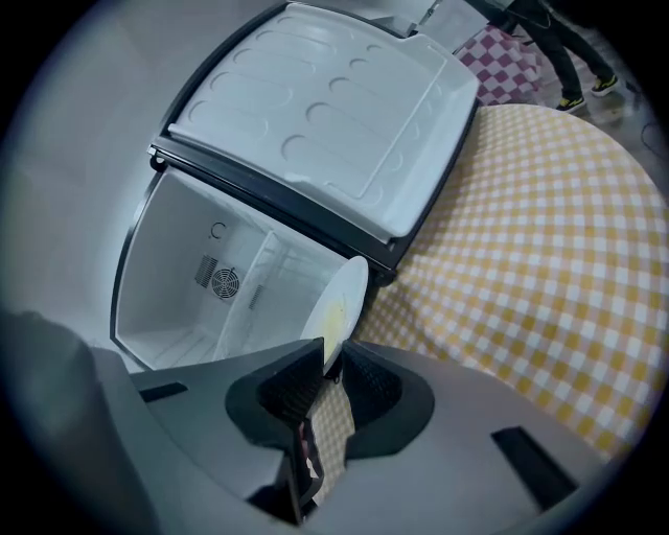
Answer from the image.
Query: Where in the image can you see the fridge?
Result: (208, 273)
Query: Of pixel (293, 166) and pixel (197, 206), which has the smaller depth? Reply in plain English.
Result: Pixel (293, 166) sits closer.
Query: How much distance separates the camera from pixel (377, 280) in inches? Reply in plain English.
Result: Depth: 11 inches.
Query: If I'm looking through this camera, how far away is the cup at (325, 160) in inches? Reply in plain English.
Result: I can't tell, because I don't see any cup.
